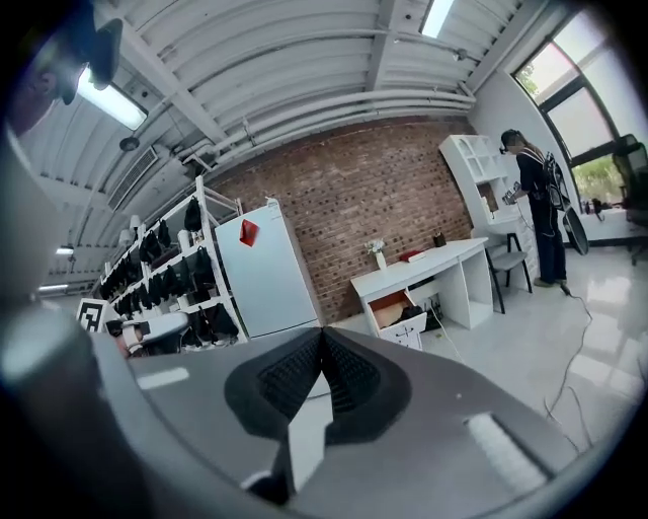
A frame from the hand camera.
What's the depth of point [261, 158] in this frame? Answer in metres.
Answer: 1.670 metres, roughly.
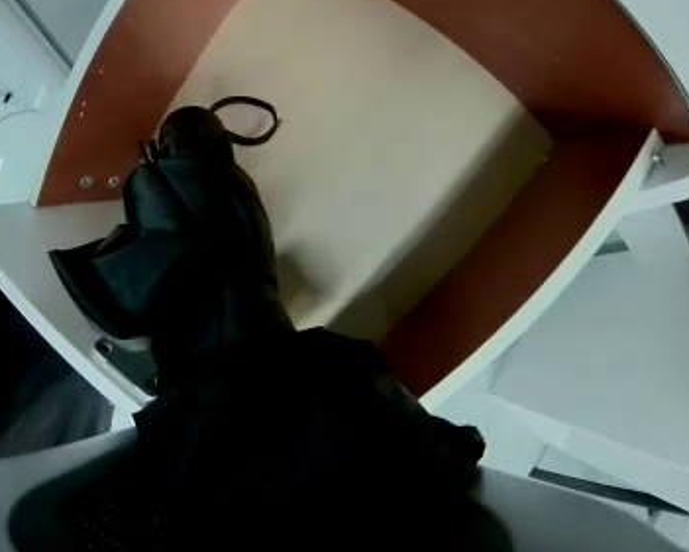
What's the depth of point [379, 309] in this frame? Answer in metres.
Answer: 0.272 metres, roughly.
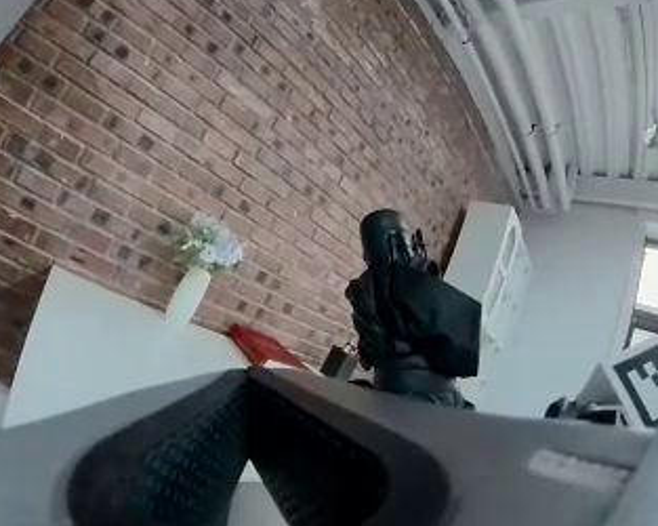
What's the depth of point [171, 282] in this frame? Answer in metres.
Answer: 0.865 metres, roughly.
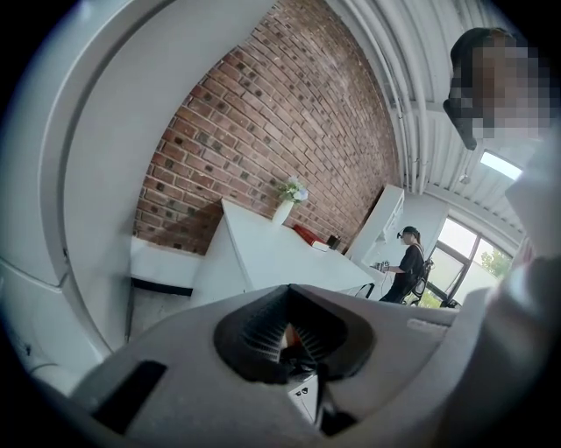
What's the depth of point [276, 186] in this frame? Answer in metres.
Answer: 0.835 metres, roughly.
